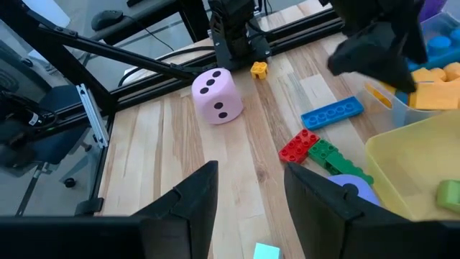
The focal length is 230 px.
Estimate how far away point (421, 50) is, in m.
0.277
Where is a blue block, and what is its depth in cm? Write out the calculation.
Location: (347, 108)
Opposite edges: (304, 123), (359, 103)
Size in the image = sqrt((359 - 304)^2 + (123 - 103)^2) = 59 px
Actual size: about 9.7 cm
Depth = focal length * actual size / size in the image = 230 * 9.7 / 59 = 37.8 cm
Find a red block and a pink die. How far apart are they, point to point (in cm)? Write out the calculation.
Red block: pixel (292, 153), depth: about 36.8 cm
Pink die: pixel (214, 92), depth: about 41.5 cm
Difference in the image plane: about 16.4 cm
Depth difference = 41.5 - 36.8 = 4.7 cm
Straight-line distance = sqrt(difference in the image plane^2 + depth difference^2) = sqrt(16.4^2 + 4.7^2) = 17.1 cm
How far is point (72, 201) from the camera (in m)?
1.554
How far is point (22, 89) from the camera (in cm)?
130.5
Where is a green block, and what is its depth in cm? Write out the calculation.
Location: (448, 198)
Opposite edges: (448, 180), (448, 208)
Size in the image = 208 - 180 = 28 px
Actual size: about 3.4 cm
Depth = focal length * actual size / size in the image = 230 * 3.4 / 28 = 27.9 cm
